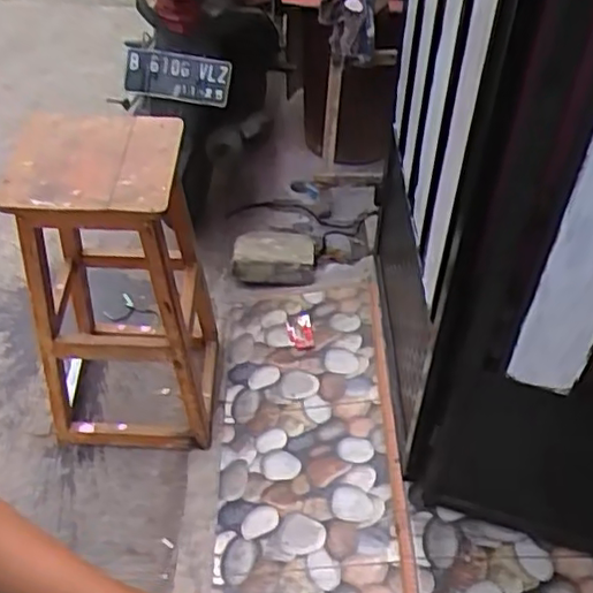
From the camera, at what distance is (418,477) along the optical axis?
4.686 ft

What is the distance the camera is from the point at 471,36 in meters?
0.971

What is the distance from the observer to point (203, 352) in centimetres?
185.5

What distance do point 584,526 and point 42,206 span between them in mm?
1155

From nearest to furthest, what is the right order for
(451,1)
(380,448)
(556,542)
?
(451,1), (556,542), (380,448)

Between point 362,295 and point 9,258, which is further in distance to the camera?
point 9,258

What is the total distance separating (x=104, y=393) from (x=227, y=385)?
329mm

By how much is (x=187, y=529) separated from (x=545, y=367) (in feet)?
2.994

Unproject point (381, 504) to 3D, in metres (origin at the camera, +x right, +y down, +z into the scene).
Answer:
(0.181, 0.443, 1.468)

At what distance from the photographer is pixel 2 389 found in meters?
1.811

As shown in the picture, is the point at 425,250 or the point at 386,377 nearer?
the point at 425,250

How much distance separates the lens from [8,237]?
7.296 feet

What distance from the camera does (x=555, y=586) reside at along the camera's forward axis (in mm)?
1323

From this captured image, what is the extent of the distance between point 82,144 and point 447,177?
696 mm

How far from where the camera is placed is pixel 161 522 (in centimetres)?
159.8

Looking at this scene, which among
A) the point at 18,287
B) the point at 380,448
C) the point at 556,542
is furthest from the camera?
the point at 18,287

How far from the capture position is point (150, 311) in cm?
200.9

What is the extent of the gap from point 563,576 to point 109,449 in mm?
1038

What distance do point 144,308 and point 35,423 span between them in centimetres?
47.3

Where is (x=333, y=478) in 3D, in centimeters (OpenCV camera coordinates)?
(8.2, 40.6, 153.9)

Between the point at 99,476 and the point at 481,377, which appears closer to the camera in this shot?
the point at 481,377

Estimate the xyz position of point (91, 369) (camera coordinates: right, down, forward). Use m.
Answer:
(-0.546, 0.193, 1.836)

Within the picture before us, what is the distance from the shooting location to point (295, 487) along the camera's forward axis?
154.6 cm
